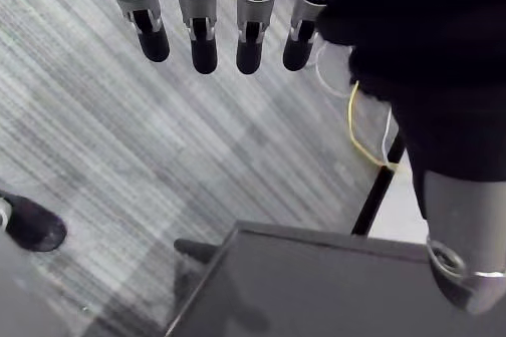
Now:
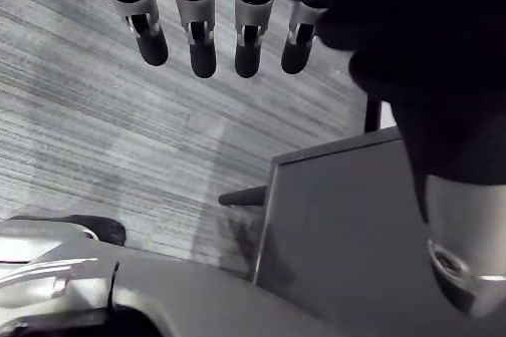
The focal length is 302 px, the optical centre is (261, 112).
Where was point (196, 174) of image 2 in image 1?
[163, 207]
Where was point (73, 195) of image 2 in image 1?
[34, 178]
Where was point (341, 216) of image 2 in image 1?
[277, 317]
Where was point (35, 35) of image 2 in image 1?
[79, 24]
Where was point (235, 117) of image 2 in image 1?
[226, 169]
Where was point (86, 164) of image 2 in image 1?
[61, 155]
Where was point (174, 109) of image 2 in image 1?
[170, 136]
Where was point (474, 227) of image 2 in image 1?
on the gripper
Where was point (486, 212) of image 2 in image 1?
on the gripper
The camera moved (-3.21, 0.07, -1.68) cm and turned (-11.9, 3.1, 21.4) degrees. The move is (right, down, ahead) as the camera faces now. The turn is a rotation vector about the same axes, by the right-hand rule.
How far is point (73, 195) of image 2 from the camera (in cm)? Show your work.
Match in image 1: (34, 178)
Lens distortion: small
Corrected for the turn = (34, 178) rotated by (11.9, -3.1, -21.4) degrees = (49, 197)
Shift in x = 49 − 73 = -24 px
Pixels from centre = 49 − 261 = -212 px
Depth = (focal length × move right − pixels from centre × move ahead) / shift = (302 × (-3.21) − (-212) × (-1.68)) / (-24) = (-969.42 − 356.16) / (-24) = -1325.58 / (-24) = 55.2 cm
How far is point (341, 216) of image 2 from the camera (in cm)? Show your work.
Match in image 1: (277, 317)
Lens distortion: small
Corrected for the turn = (277, 317) rotated by (11.9, -3.1, -21.4) degrees = (315, 222)
Shift in x = 315 − 341 = -26 px
Pixels from centre = 315 − 261 = 54 px
Depth = (focal length × move right − pixels from centre × move ahead) / shift = (302 × (-3.21) − 54 × (-1.68)) / (-26) = (-969.42 − (-90.72)) / (-26) = -878.7 / (-26) = 33.8 cm
